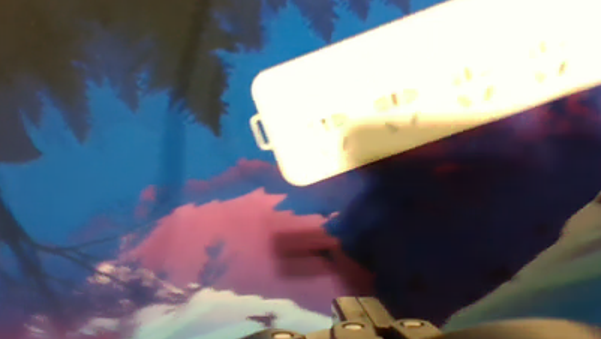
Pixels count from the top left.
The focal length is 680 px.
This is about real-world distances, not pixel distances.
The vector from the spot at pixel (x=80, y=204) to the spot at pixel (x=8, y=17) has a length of 12.4 centimetres.
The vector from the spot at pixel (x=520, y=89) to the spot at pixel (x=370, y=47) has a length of 8.7 centimetres.
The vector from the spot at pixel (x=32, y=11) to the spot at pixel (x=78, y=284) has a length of 17.7 centimetres.
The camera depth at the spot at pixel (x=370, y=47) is 38.5 centimetres.
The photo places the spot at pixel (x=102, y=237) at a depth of 43.2 centimetres.
